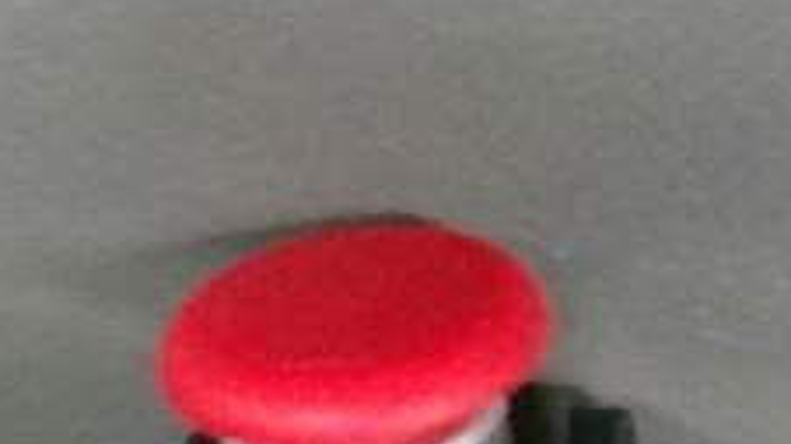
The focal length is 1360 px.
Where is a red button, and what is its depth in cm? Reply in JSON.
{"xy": [355, 347], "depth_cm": 13.2}
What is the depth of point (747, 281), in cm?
15.9
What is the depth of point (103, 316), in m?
0.15
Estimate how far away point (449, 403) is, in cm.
13.0
